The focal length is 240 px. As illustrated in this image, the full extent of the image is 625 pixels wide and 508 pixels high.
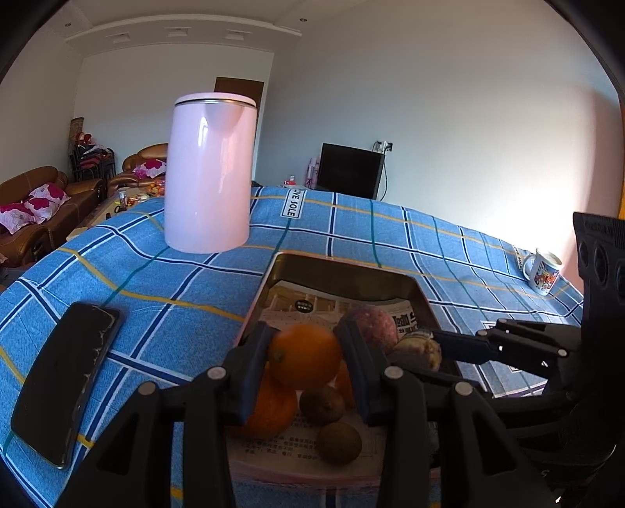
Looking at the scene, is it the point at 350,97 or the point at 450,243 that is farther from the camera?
the point at 350,97

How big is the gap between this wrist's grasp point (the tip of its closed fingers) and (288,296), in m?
0.117

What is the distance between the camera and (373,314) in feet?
0.556

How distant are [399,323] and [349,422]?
0.404 ft

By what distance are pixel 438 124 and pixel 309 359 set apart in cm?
171.8

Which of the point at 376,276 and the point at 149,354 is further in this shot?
the point at 376,276

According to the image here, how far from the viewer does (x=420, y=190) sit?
145.8cm

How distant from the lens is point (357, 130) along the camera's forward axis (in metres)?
1.864

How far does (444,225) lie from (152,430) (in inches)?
22.87

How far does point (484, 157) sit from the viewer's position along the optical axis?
990mm

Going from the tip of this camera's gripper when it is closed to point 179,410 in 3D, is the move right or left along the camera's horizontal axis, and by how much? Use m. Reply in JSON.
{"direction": "left", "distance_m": 0.042}

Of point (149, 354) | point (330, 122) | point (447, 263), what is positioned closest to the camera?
point (149, 354)

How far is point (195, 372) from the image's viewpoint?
146 millimetres

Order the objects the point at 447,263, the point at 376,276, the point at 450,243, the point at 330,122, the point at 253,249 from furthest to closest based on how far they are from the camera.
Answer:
the point at 330,122 → the point at 450,243 → the point at 447,263 → the point at 253,249 → the point at 376,276

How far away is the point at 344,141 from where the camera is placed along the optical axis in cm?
203.9

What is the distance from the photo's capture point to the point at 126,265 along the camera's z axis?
0.235 meters

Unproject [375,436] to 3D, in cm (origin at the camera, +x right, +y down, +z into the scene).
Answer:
(4.7, 11.3, 12.5)

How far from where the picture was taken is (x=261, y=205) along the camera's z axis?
1.457 ft

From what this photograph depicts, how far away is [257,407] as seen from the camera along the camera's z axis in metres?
0.103

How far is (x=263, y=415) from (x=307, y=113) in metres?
3.080

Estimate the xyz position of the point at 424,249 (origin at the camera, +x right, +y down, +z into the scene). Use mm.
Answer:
(235, -37, 429)

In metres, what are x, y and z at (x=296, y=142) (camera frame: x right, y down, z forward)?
(-0.123, -1.632, 2.815)

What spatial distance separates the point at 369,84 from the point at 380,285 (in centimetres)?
217.4

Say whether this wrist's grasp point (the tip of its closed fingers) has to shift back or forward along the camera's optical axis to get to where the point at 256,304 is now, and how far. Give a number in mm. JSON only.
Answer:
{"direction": "forward", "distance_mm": 36}

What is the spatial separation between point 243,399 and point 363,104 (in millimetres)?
2287

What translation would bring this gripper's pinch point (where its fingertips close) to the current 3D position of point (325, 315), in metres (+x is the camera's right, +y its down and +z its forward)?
(0.020, 0.013, 0.102)

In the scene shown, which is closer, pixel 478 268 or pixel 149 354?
pixel 149 354
